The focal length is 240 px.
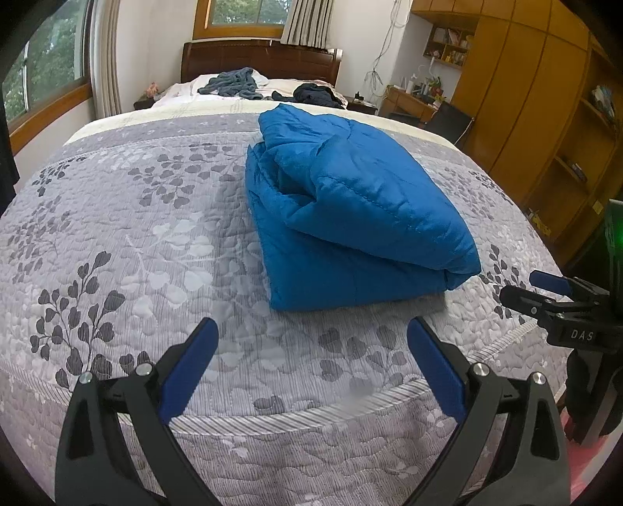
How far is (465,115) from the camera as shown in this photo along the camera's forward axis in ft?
4.423

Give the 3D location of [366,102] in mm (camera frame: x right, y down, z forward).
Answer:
(631, -1820, 2354)

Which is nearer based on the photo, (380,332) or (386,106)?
(380,332)

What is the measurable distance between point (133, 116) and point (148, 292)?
687 mm

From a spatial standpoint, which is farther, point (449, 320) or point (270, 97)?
point (270, 97)

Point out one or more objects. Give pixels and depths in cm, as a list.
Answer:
- headboard (261, 58): 188.0 cm

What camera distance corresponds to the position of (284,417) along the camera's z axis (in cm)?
15.8

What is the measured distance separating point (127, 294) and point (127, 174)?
254 millimetres

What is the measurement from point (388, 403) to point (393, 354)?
1.94 inches

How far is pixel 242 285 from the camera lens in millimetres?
224

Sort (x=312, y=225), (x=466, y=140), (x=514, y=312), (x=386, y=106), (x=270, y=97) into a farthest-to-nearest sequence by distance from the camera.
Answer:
(x=386, y=106) > (x=466, y=140) > (x=270, y=97) > (x=514, y=312) > (x=312, y=225)

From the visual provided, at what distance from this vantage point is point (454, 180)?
505mm

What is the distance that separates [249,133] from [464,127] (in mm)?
1779

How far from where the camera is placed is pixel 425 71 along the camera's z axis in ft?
7.085

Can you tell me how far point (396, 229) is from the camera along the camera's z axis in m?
0.163

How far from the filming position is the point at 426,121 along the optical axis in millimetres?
1867

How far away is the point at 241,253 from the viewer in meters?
0.248

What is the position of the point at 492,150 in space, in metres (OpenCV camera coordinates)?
(1.304, -0.777, 1.246)
